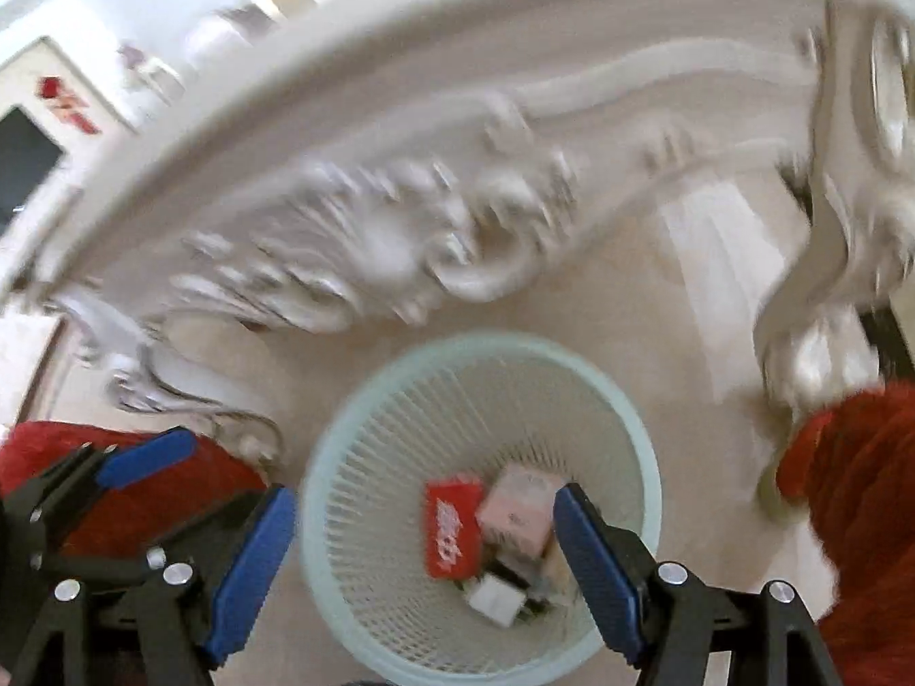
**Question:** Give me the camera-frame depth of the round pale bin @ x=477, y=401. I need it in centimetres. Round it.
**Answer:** 38

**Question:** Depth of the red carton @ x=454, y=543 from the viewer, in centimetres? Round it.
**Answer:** 39

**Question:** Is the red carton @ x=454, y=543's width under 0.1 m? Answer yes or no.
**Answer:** yes

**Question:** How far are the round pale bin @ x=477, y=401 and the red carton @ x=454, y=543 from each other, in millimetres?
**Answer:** 145

